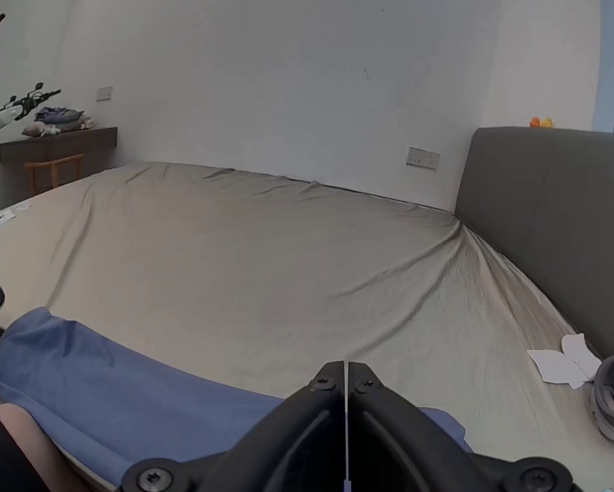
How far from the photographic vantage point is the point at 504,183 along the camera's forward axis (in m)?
0.873

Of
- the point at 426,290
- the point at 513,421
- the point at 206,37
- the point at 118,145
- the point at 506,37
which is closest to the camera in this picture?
the point at 513,421

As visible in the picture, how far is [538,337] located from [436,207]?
1127mm

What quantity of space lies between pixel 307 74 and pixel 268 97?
24.1 centimetres

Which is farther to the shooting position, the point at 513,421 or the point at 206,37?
the point at 206,37

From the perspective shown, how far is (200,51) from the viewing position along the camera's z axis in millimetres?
1307

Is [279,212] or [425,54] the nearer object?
[279,212]

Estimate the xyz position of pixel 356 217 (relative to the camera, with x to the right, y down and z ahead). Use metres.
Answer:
(0.187, -0.109, 1.034)

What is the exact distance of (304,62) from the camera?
1267 mm

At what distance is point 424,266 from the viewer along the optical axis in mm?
693

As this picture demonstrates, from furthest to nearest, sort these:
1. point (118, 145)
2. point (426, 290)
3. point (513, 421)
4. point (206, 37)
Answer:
point (118, 145) > point (206, 37) > point (426, 290) > point (513, 421)

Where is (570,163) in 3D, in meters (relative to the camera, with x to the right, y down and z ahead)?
(0.714, -0.237, 0.500)

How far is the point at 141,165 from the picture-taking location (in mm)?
1481

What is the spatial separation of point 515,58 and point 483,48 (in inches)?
10.76

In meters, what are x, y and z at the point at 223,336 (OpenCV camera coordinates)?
(-0.132, 0.137, 0.404)

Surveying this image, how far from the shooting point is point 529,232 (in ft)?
2.234

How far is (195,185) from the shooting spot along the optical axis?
1184 mm

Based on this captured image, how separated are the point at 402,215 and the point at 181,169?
120.0 cm

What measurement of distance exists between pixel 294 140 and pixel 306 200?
0.487 meters

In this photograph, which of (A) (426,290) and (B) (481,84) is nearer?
(A) (426,290)

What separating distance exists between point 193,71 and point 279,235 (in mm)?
1304

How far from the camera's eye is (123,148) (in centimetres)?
161.2

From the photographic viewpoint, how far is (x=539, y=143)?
65.1 cm
